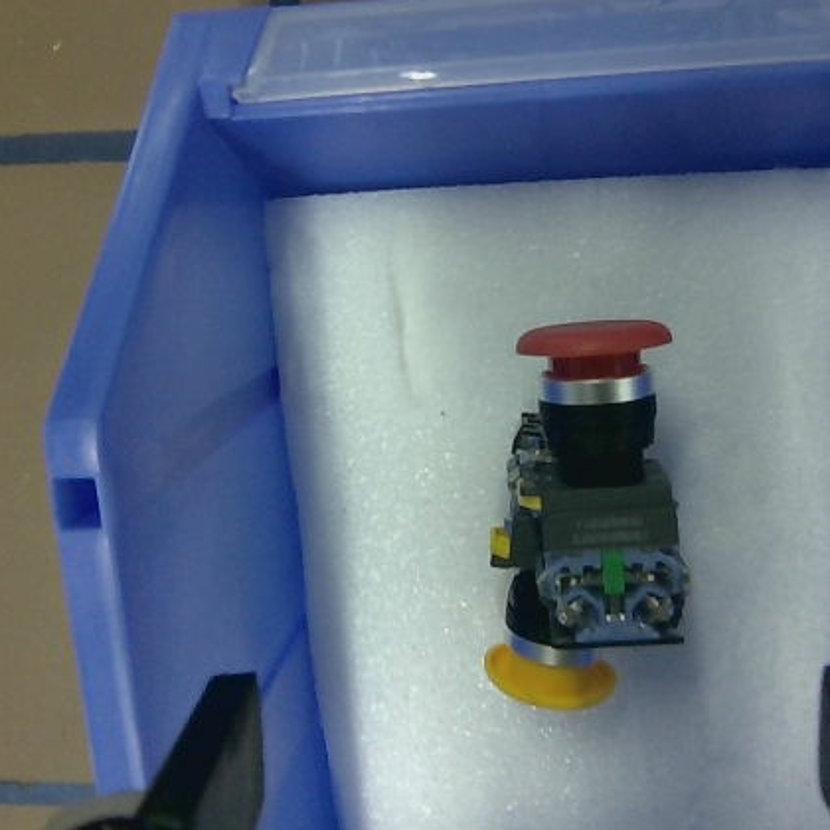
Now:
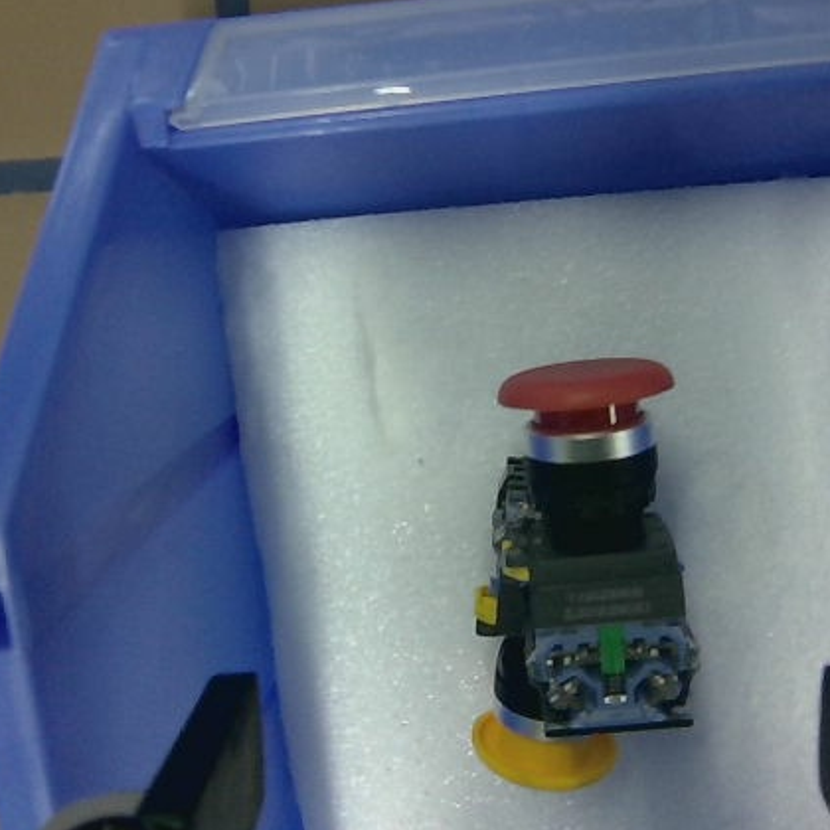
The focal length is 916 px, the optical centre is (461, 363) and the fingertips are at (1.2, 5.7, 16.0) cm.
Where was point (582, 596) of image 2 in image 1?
[588, 523]
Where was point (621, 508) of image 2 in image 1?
[623, 446]
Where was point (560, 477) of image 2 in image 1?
[569, 417]
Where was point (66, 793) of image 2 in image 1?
[138, 661]
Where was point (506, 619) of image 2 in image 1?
[519, 553]
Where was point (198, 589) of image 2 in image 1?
[242, 516]
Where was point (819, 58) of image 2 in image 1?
[807, 57]
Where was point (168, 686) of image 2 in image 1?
[216, 599]
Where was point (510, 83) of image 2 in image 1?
[532, 71]
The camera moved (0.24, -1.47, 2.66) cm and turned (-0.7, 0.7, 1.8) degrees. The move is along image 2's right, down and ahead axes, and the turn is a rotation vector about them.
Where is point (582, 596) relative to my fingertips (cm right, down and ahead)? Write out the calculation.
In image 1: (588, 523)
Lens distortion: small
With the camera's turn undone = (588, 523) rotated by (0.7, -0.7, -1.8) degrees = (581, 507)
Disparity in y = 507 - 596 = -89 px
Pixels from centre = 507 - 363 = 144 px
Depth = (focal length · move down - pixels from centre · move ahead) / disparity = (916 · (-1.47) - 144 · 2.66) / (-89) = (-1346.52 - 383.04) / (-89) = -1729.56 / (-89) = 19.4 cm
Right of the camera = (x - centre x) · depth / focal length = (582 - 461) · 19.4 / 916 = 2.6 cm
Down from the camera = (y - centre y) · depth / focal length = (596 - 363) · 19.4 / 916 = 4.9 cm
From the fingertips = (right, down, depth) - fingertips = (2.6, 4.9, 19.4) - (1.2, 5.7, 16.0) = (1.4, -0.8, 3.4) cm
Would the fingertips close on that exact spot? no
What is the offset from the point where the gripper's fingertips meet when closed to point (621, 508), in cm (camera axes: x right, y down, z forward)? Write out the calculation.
In image 1: (623, 446)
Lens distortion: small
With the camera's turn undone = (623, 446) rotated by (0.7, -0.7, -1.8) degrees = (614, 430)
Disparity in y = 430 - 508 = -78 px
Pixels from centre = 430 - 363 = 67 px
Depth = (focal length · move down - pixels from centre · move ahead) / disparity = (916 · (-1.47) - 67 · 2.66) / (-78) = (-1346.52 - 178.22) / (-78) = -1524.74 / (-78) = 19.5 cm
Right of the camera = (x - centre x) · depth / focal length = (621 - 461) · 19.5 / 916 = 3.4 cm
Down from the camera = (y - centre y) · depth / focal length = (508 - 363) · 19.5 / 916 = 3.1 cm
From the fingertips = (right, down, depth) - fingertips = (3.4, 3.1, 19.5) - (1.2, 5.7, 16.0) = (2.2, -2.6, 3.5) cm
Would the fingertips close on that exact spot? no
